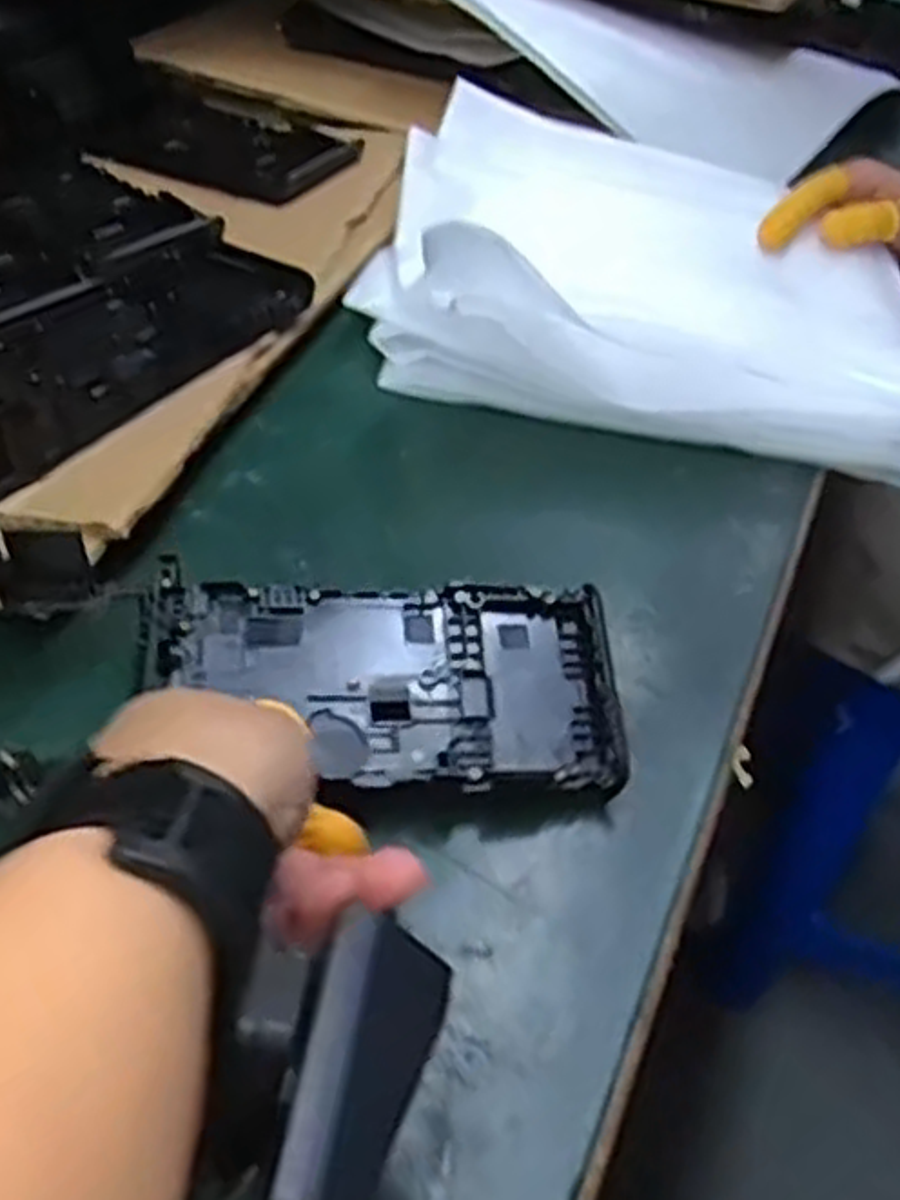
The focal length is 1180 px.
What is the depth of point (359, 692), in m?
0.365
